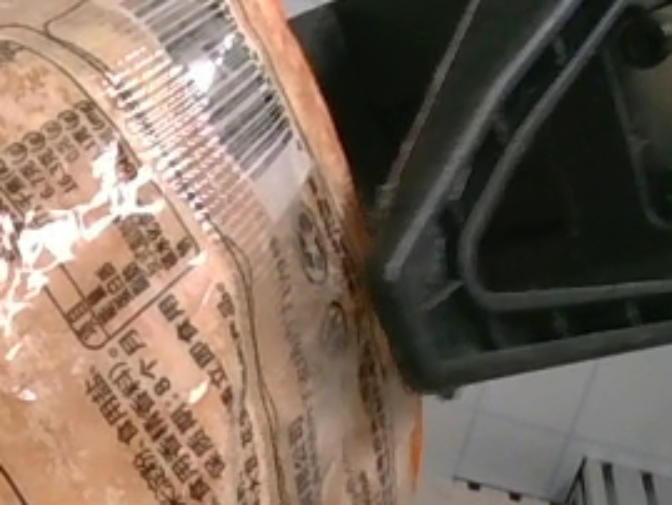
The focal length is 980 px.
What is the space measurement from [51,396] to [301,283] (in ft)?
0.12

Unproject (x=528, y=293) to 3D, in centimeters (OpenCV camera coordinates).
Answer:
(2.3, 0.5, 12.3)

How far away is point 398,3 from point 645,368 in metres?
0.60

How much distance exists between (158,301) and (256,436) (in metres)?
0.02

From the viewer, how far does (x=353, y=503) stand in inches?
4.03

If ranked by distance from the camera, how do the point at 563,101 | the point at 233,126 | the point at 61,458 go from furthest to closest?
the point at 563,101
the point at 233,126
the point at 61,458

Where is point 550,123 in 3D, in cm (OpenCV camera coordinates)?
(3.1, -1.8, 14.9)

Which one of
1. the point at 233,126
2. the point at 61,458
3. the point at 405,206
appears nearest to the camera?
the point at 61,458

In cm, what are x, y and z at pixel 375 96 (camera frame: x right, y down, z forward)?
(0.6, -2.5, 16.5)

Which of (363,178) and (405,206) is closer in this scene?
(405,206)

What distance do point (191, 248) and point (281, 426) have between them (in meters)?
0.02

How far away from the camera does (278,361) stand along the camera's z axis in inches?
3.37

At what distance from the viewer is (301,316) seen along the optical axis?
92 mm

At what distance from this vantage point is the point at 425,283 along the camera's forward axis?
4.21 inches

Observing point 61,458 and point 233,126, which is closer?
point 61,458

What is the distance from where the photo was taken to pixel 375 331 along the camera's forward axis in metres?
0.11

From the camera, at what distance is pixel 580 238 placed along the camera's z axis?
0.15 m

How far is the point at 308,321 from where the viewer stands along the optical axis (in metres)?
0.09

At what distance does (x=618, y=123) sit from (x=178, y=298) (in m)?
0.09

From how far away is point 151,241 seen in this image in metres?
0.07

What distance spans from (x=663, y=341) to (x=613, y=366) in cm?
59.5

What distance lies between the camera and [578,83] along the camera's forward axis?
14.7cm
